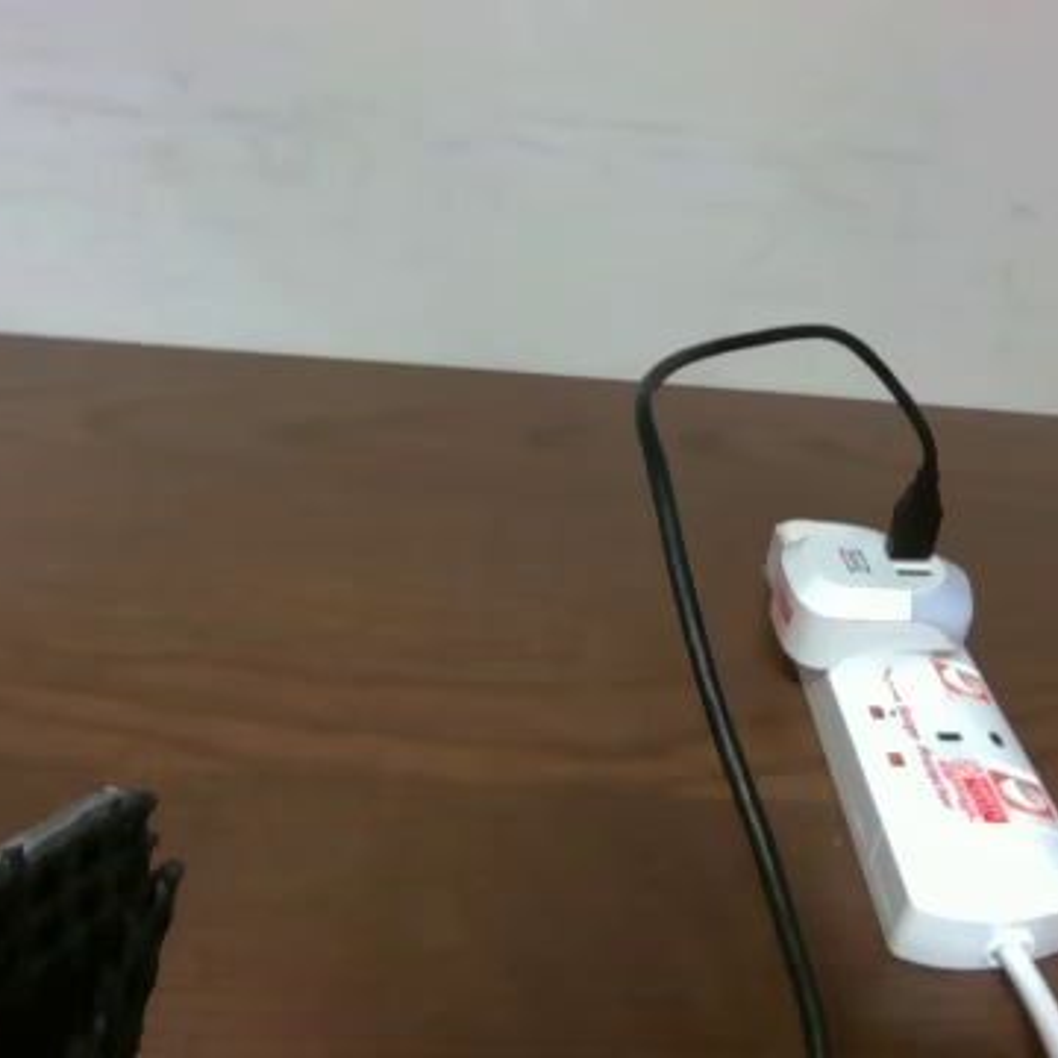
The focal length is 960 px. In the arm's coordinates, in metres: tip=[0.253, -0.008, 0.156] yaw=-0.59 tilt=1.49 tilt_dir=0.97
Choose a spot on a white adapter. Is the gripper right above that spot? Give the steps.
White adapter: at (865, 574)
Where the gripper would land: below the image
Gap right in the image ≈ 0.107 m
Gap up in the image ≈ 0.236 m
Image right, in the arm's axes = (cos(yaw), sin(yaw)) = (cos(-0.59), sin(-0.59)) = (0.831, -0.556)
Image up, in the arm's axes = (-sin(yaw), cos(yaw)) = (0.556, 0.831)
Move = gap right × image right + gap up × image up = 0.107 × (0.831, -0.556) + 0.236 × (0.556, 0.831) = (0.220, 0.137) m
Goal = tip + move = (0.253, -0.008) + (0.220, 0.137) = (0.473, 0.129) m
Length of the move = √(0.220² + 0.137²) = 0.259 m
Lined up (within 0.02 m)? 0.259 ≥ 0.02, so no
